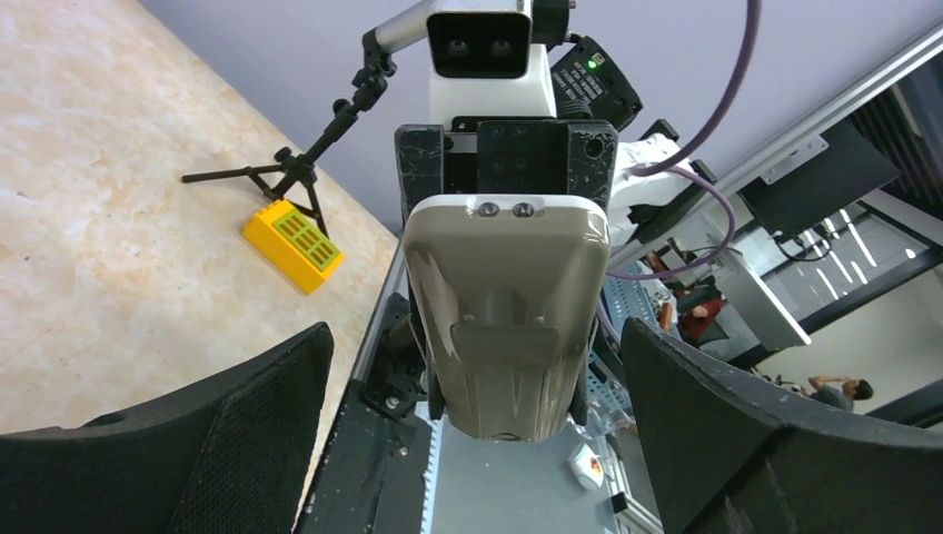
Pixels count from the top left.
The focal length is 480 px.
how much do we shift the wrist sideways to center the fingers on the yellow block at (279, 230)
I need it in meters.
left: 0.214

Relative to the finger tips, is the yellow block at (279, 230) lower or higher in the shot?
higher

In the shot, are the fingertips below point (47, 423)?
no

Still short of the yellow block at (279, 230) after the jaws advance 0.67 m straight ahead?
no

